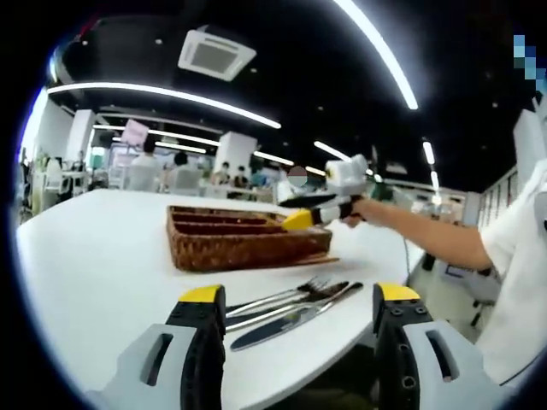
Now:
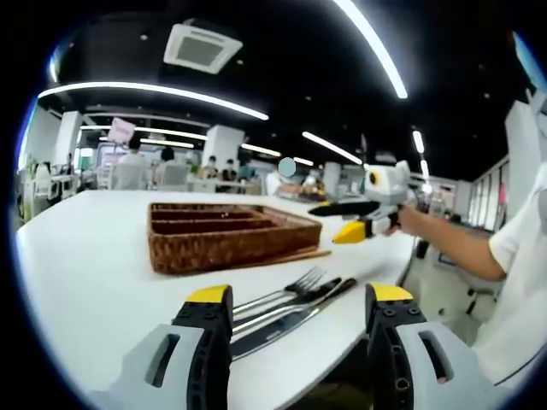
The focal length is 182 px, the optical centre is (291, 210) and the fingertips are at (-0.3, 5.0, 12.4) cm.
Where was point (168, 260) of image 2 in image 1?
[190, 258]
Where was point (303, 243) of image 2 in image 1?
[314, 249]
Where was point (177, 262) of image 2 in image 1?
[198, 261]
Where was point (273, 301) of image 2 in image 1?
[284, 299]
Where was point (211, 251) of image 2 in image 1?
[230, 252]
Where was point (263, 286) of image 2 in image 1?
[275, 285]
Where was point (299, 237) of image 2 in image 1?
[311, 243]
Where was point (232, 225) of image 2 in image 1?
[248, 230]
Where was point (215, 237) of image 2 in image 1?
[235, 240]
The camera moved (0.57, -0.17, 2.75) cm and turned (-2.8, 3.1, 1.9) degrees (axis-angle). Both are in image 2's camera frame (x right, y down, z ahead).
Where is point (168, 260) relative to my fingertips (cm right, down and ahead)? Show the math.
In image 1: (190, 258)
Lens distortion: too large to triangulate
Estimated depth ~ 18.3 cm
Right of the camera ~ -15.4 cm
Down from the camera ~ 6.2 cm
Offset = (right, down, depth) - fingertips = (-15.4, 6.2, 18.3) - (-0.3, 5.0, 12.4) = (-15.1, 1.2, 5.9) cm
Between the fingers? no
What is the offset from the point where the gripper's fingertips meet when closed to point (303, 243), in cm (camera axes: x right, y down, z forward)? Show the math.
In image 1: (314, 249)
Lens distortion: small
With the camera's turn undone = (314, 249) rotated by (2.8, -3.1, -1.9) degrees = (305, 239)
Shift in y = 239 - 243 = -4 px, too small to triangulate
Estimated depth ~ 35.9 cm
Right of the camera = (x - centre x) * depth / focal length = (303 - 291) * 35.9 / 182 = 2.4 cm
Down from the camera = (y - centre y) * depth / focal length = (243 - 210) * 35.9 / 182 = 6.5 cm
Offset = (right, down, depth) - fingertips = (2.4, 6.5, 35.9) - (-0.3, 5.0, 12.4) = (2.7, 1.5, 23.5) cm
Between the fingers? no
